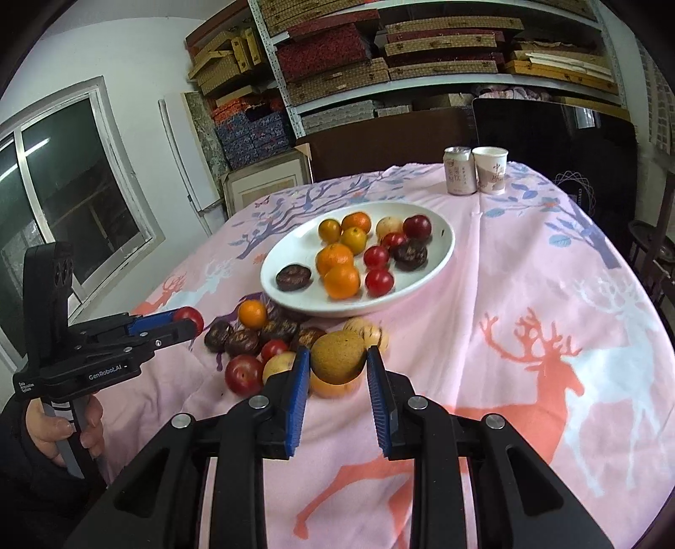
Checking: how far is the point at (202, 266) from my camera right now? I need it in inches.
Answer: 19.5
The point at (406, 409) is how far from the camera? I need it in inches.
Answer: 2.8
Let me know how far beyond the point at (463, 364) the point at (469, 268) sits along the viewing direction. I need it in inches.
Answer: 3.5
How far does the point at (511, 448) lie from the point of view of this shot? I need it in inches.
Answer: 1.9
From where the camera sits, does the point at (294, 429) lie nearer than the point at (384, 107)? (yes/no)
Answer: yes
So how far is the point at (511, 448) from the point at (202, 266)? I need it in inches.
Answer: 22.3
Tell me how far it is between the point at (294, 429) and the point at (463, 364). I need it in inches.
Answer: 6.6
